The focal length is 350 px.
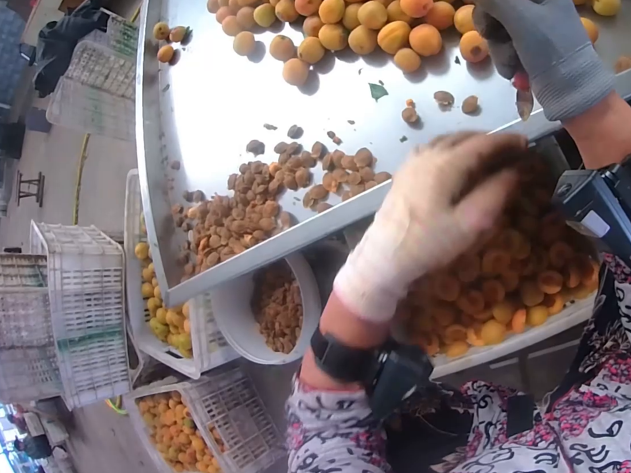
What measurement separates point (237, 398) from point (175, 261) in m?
0.564

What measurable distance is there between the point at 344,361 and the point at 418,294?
28.6cm

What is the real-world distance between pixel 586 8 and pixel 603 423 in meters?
0.467

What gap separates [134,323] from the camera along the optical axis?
94.8 cm

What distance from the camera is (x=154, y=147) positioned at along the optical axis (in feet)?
2.047

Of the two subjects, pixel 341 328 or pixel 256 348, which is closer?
pixel 341 328

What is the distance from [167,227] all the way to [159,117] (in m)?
0.226

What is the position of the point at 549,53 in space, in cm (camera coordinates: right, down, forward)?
(12.9, -10.5, 14.7)

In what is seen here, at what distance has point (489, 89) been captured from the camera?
1.128 feet

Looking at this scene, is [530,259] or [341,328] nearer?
[341,328]

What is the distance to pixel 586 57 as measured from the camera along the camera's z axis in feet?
0.458

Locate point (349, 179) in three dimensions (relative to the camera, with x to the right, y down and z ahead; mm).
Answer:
(41, -69, 420)

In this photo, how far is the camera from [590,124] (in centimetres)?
16.6

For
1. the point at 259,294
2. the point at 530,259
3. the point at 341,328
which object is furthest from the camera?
the point at 259,294

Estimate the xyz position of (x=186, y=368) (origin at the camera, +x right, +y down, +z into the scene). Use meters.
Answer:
(-0.347, 0.336, 0.816)

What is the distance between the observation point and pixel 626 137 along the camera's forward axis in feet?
0.475

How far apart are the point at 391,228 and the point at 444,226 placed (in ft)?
0.117

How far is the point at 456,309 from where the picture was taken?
502mm

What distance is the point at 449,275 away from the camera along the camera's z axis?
47.0cm

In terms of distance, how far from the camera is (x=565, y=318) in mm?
388

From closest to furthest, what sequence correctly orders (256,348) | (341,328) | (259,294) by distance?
1. (341,328)
2. (256,348)
3. (259,294)

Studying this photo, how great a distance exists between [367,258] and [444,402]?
25.1 centimetres

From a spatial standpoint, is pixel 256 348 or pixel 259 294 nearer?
pixel 256 348
